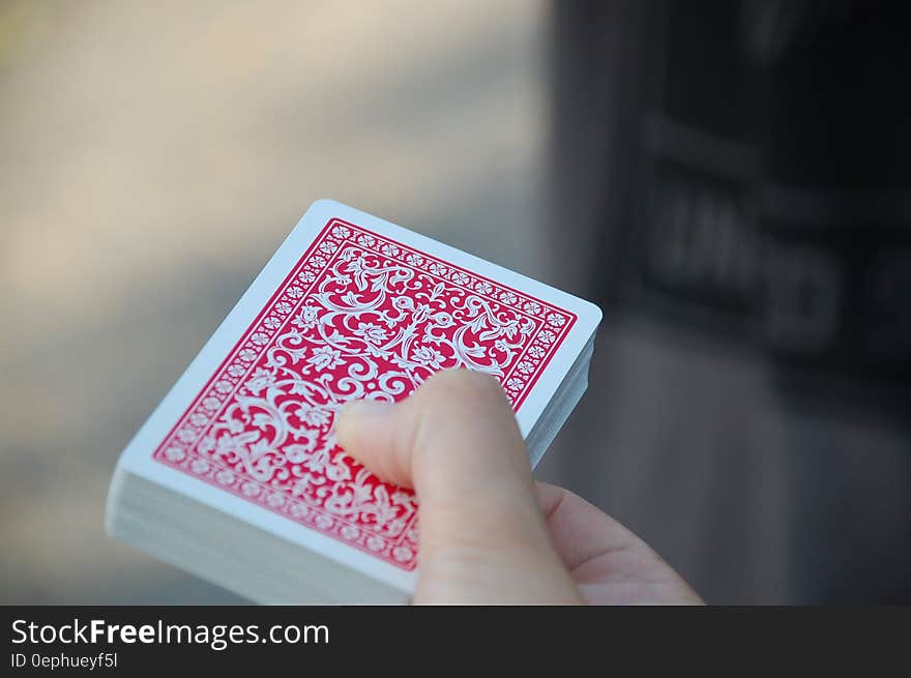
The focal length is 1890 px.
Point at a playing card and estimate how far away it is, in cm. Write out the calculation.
Pixel: (345, 354)
Opposite edges: (167, 482), (519, 275)
Apparent size = sqrt((519 - 167)**2 + (482 - 275)**2) = 408 px
Actual size ~ 8.2 cm
Depth = focal length * actual size / apparent size = 1890 * 8.2 / 408 = 38.0 cm
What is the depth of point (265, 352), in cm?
37.9
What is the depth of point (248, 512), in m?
0.356
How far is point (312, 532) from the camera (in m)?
0.356
